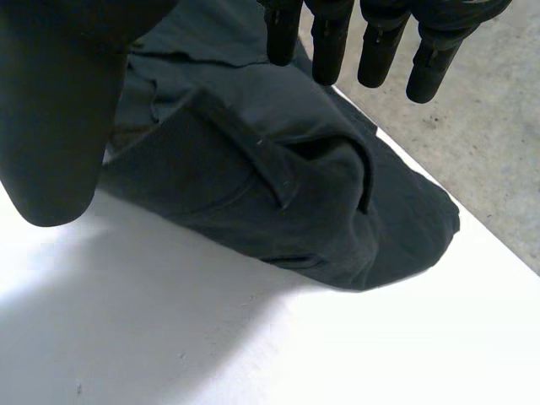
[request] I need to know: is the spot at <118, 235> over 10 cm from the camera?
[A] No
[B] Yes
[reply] B
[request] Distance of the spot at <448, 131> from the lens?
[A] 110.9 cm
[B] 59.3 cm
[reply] B
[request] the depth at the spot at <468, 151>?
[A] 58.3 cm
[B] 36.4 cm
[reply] A
